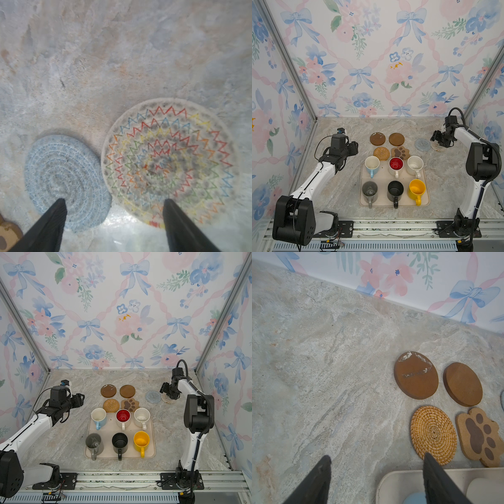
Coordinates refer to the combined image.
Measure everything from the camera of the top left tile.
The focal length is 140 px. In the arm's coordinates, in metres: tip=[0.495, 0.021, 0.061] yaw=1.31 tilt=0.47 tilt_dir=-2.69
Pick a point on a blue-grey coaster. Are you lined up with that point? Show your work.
Blue-grey coaster: pixel (67, 185)
Where the gripper would land: (125, 180)
Gap right in the picture ≈ -0.061 m
Gap up in the picture ≈ -0.014 m
Picture right, in the arm's axes = (cos(yaw), sin(yaw)) = (cos(1.31), sin(1.31)) = (0.258, 0.966)
Picture up, in the arm's axes = (-sin(yaw), cos(yaw)) = (-0.966, 0.258)
Move = gap right * picture right + gap up * picture up = -0.061 * (0.258, 0.966) + (-0.014) * (-0.966, 0.258) = (-0.002, -0.063) m
New position = tip + move = (0.495, 0.021) + (-0.002, -0.063) = (0.493, -0.042) m
Length of the move = sqrt((-0.002)^2 + (-0.063)^2) = 0.063 m
Lined up (within 0.02 m)? 0.063 >= 0.02, so no
